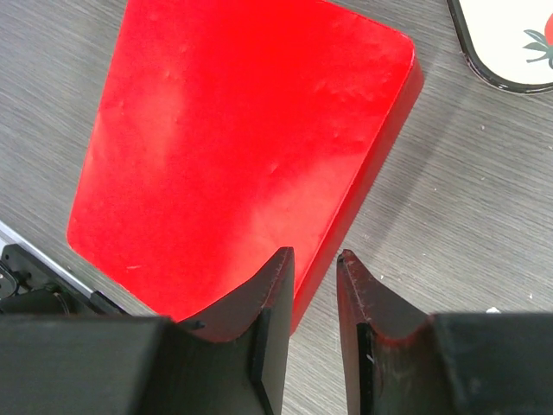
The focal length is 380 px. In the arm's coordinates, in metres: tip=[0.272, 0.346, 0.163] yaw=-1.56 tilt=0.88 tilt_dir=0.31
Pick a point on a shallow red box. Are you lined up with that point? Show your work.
Shallow red box: pixel (262, 90)
Going straight down, the gripper lands at: (380, 227)
Offset right in the picture ≈ -0.060 m
Offset up in the picture ≈ 0.091 m
Picture right, in the arm's axes = (cos(yaw), sin(yaw)) = (cos(-1.56), sin(-1.56)) = (0.011, -1.000)
Picture up, in the arm's axes = (-sin(yaw), cos(yaw)) = (1.000, 0.011)
Move = offset right × picture right + offset up × picture up = -0.060 × (0.011, -1.000) + 0.091 × (1.000, 0.011) = (0.090, 0.061) m
Target = tip + move = (0.272, 0.346) + (0.090, 0.061) = (0.362, 0.407) m
Distance to move = √(0.090² + 0.061²) = 0.109 m
Lined up (within 0.02 m)? 0.109 ≥ 0.02, so no
